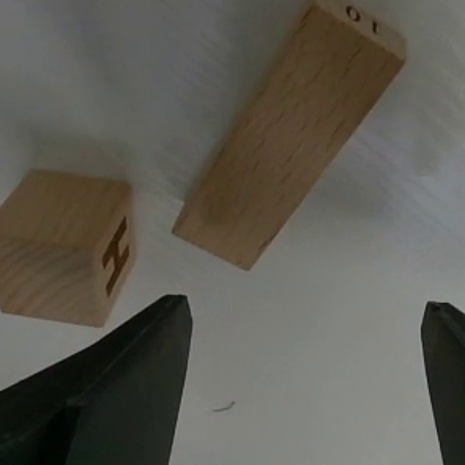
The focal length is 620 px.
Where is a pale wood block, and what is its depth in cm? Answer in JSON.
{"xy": [341, 55], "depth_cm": 13.4}
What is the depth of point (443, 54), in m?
0.143
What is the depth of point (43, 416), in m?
0.076
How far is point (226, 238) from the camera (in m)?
0.167
